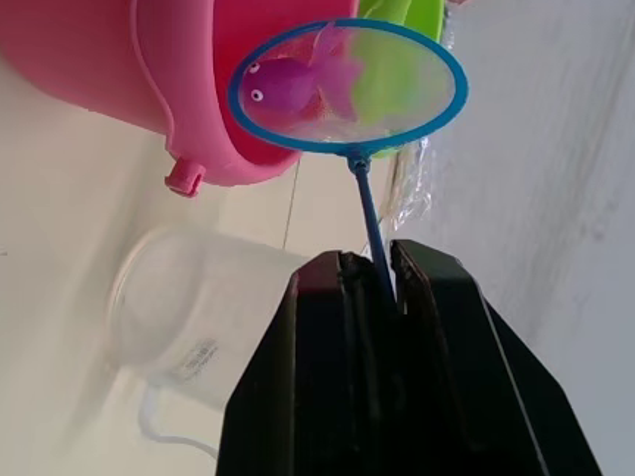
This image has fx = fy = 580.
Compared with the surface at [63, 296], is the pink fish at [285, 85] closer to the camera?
Yes
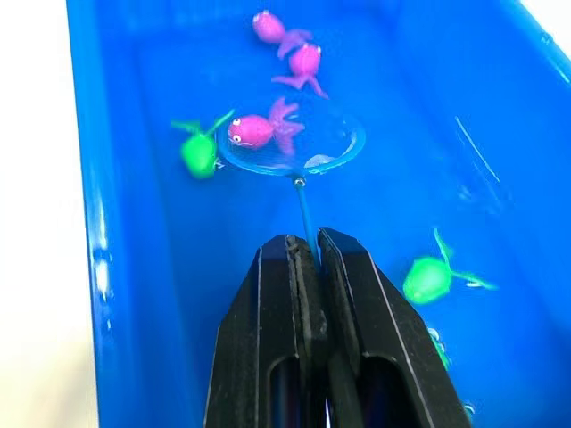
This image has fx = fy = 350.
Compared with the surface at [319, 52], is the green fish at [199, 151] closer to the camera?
Yes
